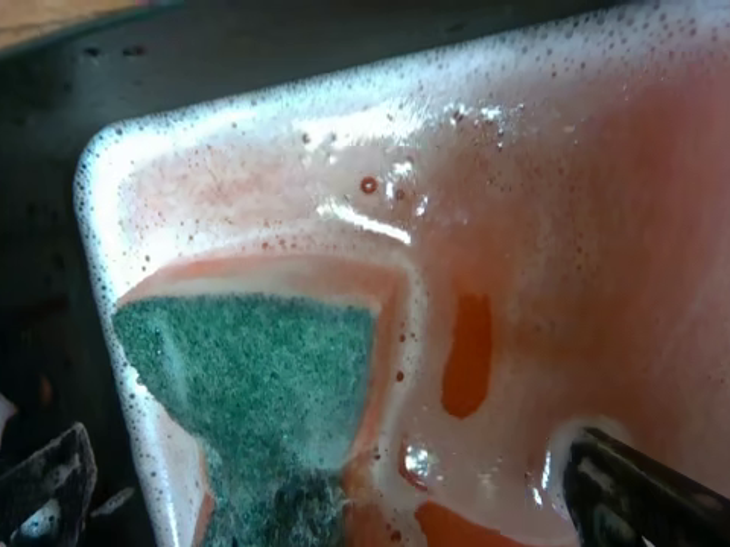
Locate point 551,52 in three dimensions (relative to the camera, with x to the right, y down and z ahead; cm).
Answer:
(3.2, -3.8, 8.6)

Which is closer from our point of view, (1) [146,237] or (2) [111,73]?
(2) [111,73]

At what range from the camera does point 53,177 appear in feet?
0.33

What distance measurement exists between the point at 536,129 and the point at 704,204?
1.18 inches

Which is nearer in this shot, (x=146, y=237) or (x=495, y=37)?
(x=495, y=37)

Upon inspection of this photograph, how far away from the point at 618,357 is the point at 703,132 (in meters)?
0.04

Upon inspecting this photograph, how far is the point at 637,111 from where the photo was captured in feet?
0.28

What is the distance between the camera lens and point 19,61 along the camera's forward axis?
0.07 m

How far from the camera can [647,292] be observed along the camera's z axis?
0.297 ft

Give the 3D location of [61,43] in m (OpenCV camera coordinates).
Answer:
(-0.044, -0.033, 0.067)

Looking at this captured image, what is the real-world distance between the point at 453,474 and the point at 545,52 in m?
0.08

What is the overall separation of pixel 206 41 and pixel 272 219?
38mm

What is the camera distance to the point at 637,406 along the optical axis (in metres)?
0.09

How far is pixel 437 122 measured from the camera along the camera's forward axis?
0.09 m

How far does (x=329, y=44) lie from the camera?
0.08 metres

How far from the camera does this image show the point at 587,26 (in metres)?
0.08

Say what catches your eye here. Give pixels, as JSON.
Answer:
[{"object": "green sponge", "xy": [254, 379]}]
